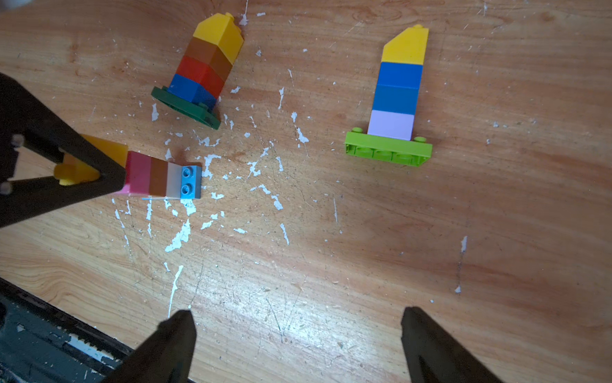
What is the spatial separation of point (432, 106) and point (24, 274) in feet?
1.580

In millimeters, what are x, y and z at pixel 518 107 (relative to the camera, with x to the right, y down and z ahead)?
(176, -66, 200)

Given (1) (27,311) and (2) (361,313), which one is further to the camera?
(1) (27,311)

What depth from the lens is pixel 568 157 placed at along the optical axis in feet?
0.623

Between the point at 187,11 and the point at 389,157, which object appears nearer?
the point at 389,157

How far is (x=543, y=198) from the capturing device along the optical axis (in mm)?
189

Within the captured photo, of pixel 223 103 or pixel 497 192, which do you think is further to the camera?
pixel 223 103

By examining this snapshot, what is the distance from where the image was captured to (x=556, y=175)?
0.622ft

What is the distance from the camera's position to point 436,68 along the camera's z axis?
0.214 meters

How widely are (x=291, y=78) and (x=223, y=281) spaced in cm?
20.0

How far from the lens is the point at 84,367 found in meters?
0.243

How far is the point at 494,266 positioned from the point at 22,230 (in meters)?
0.507

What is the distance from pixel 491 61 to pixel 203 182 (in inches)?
11.31

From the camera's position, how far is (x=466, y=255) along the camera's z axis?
0.634ft

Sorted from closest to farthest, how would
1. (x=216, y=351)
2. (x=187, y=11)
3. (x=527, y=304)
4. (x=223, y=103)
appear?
(x=527, y=304), (x=216, y=351), (x=223, y=103), (x=187, y=11)

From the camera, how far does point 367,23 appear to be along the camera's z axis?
230 mm

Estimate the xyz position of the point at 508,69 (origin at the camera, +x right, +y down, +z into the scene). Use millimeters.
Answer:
(172, -97, 204)

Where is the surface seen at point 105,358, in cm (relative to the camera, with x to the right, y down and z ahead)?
(-21.2, 16.4, 24.1)

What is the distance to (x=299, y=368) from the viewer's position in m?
0.204

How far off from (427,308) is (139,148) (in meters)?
0.326

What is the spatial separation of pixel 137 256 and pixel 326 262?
0.201 meters

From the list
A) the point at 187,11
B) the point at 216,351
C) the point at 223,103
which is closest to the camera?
the point at 216,351

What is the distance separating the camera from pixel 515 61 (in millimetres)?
204
